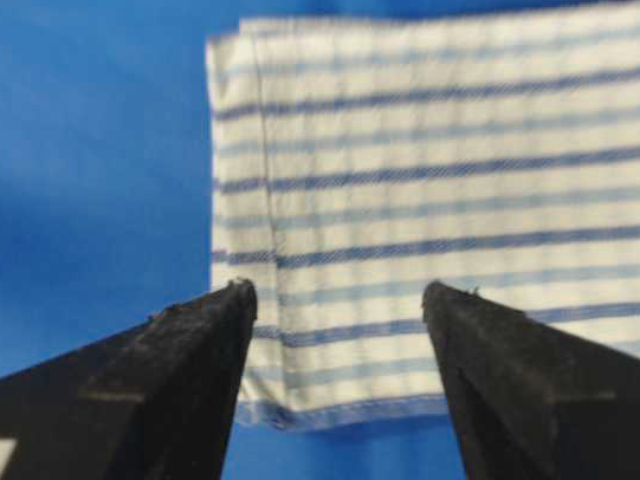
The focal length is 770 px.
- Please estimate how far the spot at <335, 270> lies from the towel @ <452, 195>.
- Somewhere around 51 mm.
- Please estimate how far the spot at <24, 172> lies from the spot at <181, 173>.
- Somewhere around 64 mm.
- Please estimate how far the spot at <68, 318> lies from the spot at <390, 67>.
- Somewhere around 155 mm.
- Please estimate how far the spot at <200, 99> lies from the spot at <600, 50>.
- Somewhere around 152 mm.
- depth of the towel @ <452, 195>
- It's roughly 282 mm from the lens.
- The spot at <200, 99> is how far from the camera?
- 302 mm, roughly.
